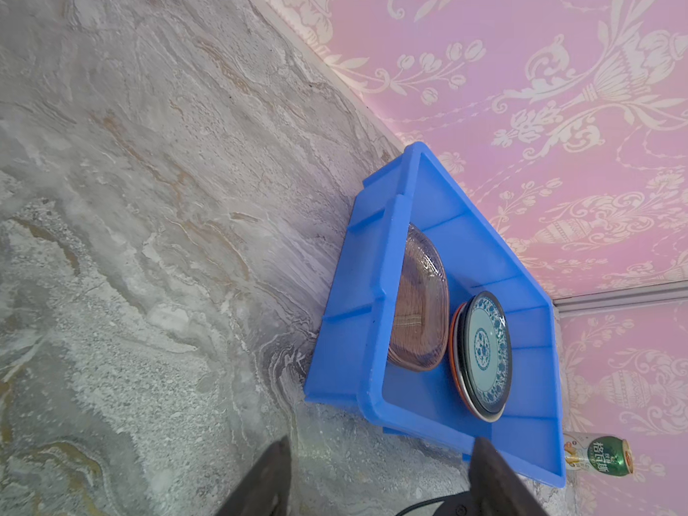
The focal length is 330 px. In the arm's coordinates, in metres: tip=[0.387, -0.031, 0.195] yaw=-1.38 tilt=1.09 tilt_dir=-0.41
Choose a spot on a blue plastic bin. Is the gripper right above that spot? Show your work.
Blue plastic bin: at (392, 391)
Spot straight below the gripper: (166, 426)
Error right in the picture ≈ 0.210 m
Error up in the picture ≈ 0.021 m
Picture right, in the arm's axes = (cos(yaw), sin(yaw)) = (cos(-1.38), sin(-1.38)) = (0.190, -0.982)
Picture up, in the arm's axes = (-sin(yaw), cos(yaw)) = (0.982, 0.190)
Move = error right * picture right + error up * picture up = 0.210 * (0.190, -0.982) + 0.021 * (0.982, 0.190) = (0.061, -0.202) m
New position = tip + move = (0.387, -0.031) + (0.061, -0.202) = (0.448, -0.233) m
Length of the move = sqrt(0.061^2 + (-0.202)^2) = 0.211 m
Lined up (within 0.02 m)? 0.211 >= 0.02, so no
